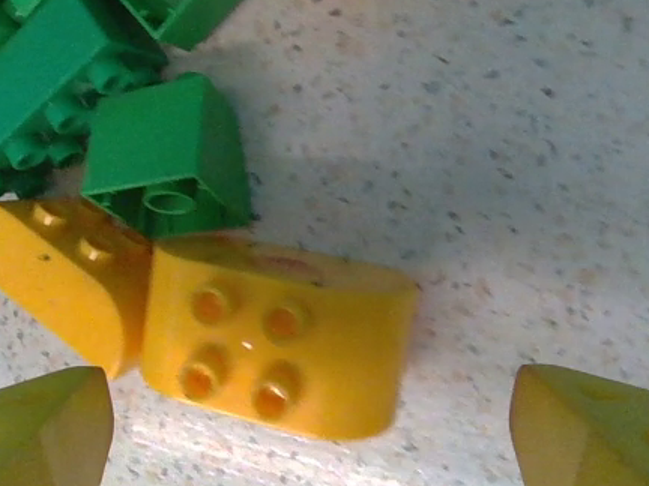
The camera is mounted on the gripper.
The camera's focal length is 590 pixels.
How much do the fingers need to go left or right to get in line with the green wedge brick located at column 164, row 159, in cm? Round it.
Approximately 3 cm to the left.
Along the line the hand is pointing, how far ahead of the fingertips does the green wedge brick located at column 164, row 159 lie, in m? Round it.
Something like 0.06 m.
